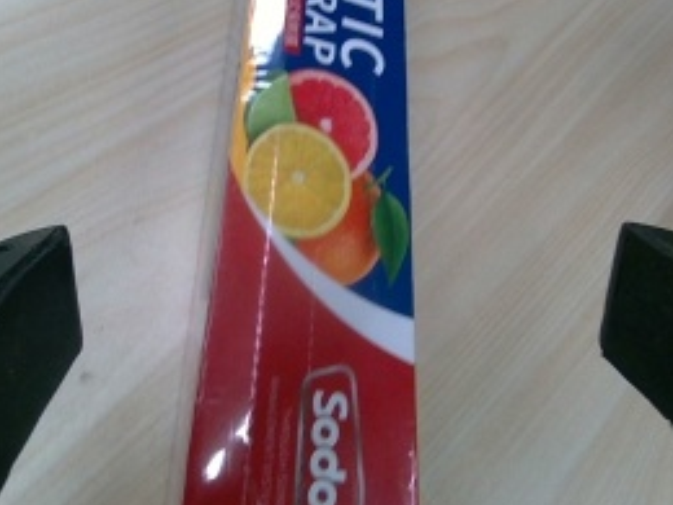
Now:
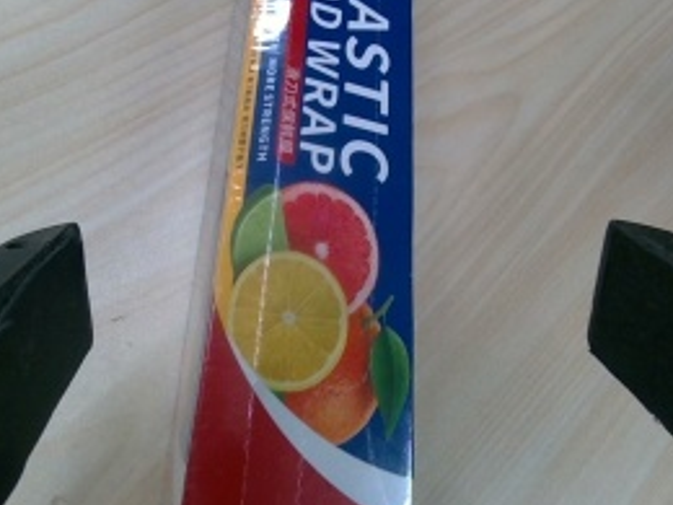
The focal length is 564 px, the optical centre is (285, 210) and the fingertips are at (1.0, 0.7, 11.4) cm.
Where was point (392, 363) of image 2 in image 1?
[391, 223]
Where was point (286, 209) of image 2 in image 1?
[294, 90]
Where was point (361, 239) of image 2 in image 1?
[361, 119]
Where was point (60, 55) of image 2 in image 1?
out of view
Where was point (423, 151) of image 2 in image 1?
[417, 85]
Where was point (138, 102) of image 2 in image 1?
[154, 36]
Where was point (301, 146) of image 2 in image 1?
[305, 40]
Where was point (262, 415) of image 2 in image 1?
[277, 258]
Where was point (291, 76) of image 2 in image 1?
out of view
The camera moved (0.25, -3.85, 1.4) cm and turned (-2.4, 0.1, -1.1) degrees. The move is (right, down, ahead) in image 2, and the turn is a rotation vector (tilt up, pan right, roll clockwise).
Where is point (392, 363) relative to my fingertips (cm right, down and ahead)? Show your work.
Same point in image 1: (391, 223)
Lens distortion: small
Corrected for the turn = (391, 223) rotated by (2.4, -0.1, 1.1) degrees = (390, 201)
Shift in y = 201 - 363 = -162 px
Pixels from centre = 201 - 210 = -9 px
Depth = (focal length × move down - pixels from centre × move ahead) / shift = (564 × (-3.85) - (-9) × 1.4) / (-162) = (-2171.4 - (-12.6)) / (-162) = -2158.8 / (-162) = 13.3 cm
Right of the camera = (x - centre x) × depth / focal length = (392 - 285) × 13.3 / 564 = 2.5 cm
Down from the camera = (y - centre y) × depth / focal length = (363 - 210) × 13.3 / 564 = 3.6 cm
Offset = (right, down, depth) - fingertips = (2.5, 3.6, 13.3) - (1.0, 0.7, 11.4) = (1.5, 2.9, 1.9) cm
Would closing now pinch that exact spot? no
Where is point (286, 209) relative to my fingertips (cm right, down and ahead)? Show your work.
Same point in image 1: (294, 90)
Lens distortion: small
Corrected for the turn = (294, 90) rotated by (2.4, -0.1, 1.1) degrees = (296, 65)
Shift in y = 65 - 209 = -144 px
Pixels from centre = 65 - 210 = -145 px
Depth = (focal length × move down - pixels from centre × move ahead) / shift = (564 × (-3.85) - (-145) × 1.4) / (-144) = (-2171.4 - (-203)) / (-144) = -1968.4 / (-144) = 13.7 cm
Right of the camera = (x - centre x) × depth / focal length = (286 - 285) × 13.7 / 564 = 0.0 cm
Down from the camera = (y - centre y) × depth / focal length = (209 - 210) × 13.7 / 564 = 0.0 cm
Offset = (right, down, depth) - fingertips = (0.0, 0.0, 13.7) - (1.0, 0.7, 11.4) = (-1.0, -0.7, 2.3) cm
Would closing now pinch that exact spot? no
